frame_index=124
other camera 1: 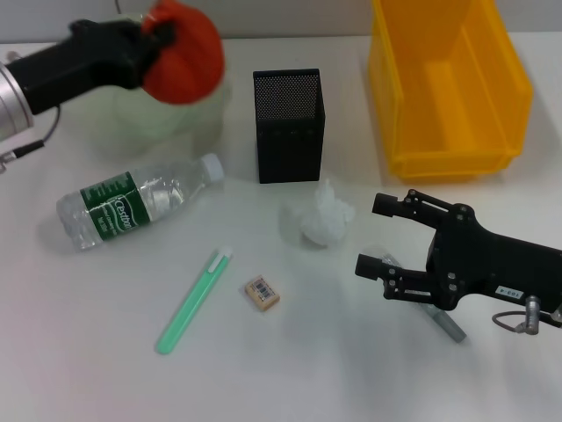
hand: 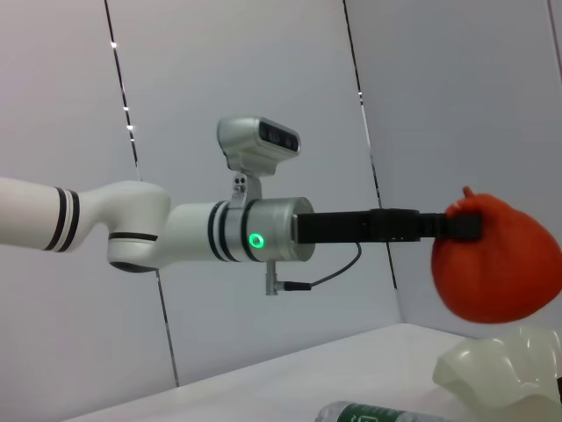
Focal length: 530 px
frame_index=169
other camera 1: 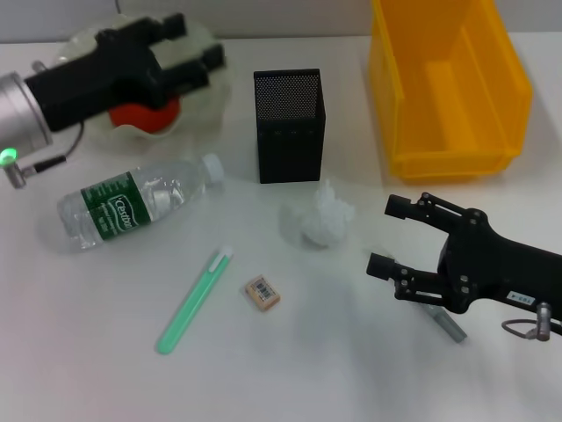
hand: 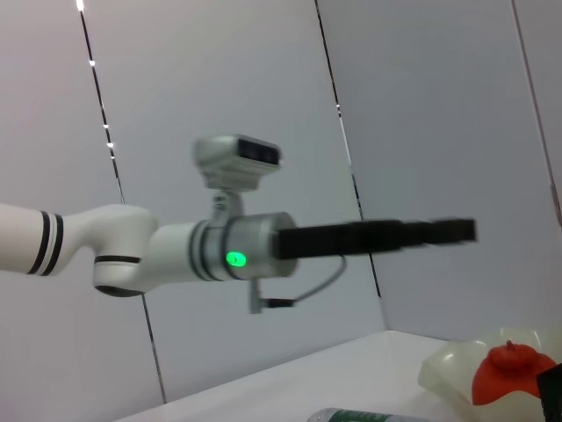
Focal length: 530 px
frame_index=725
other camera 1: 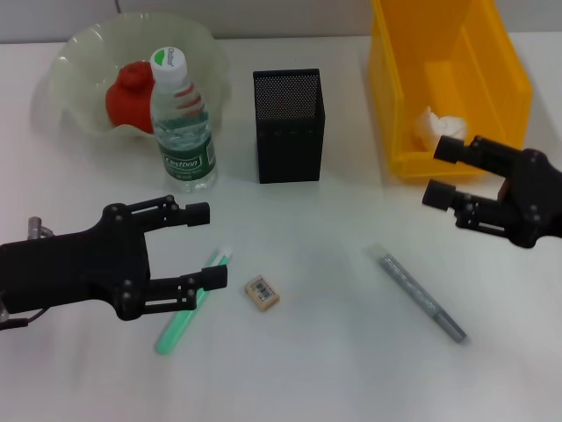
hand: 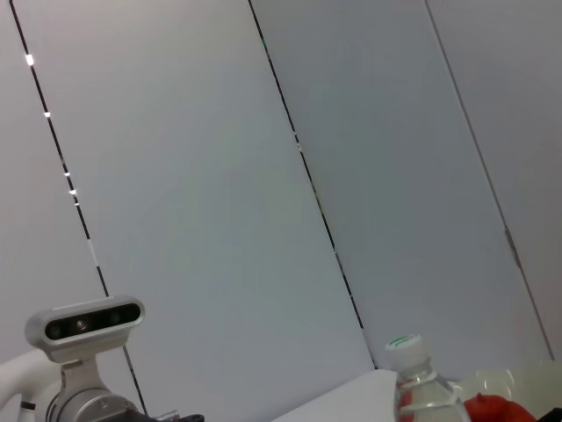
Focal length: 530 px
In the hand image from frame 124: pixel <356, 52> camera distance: 37.2 inches
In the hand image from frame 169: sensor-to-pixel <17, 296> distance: 31.2 inches
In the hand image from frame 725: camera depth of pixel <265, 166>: 38.3 inches
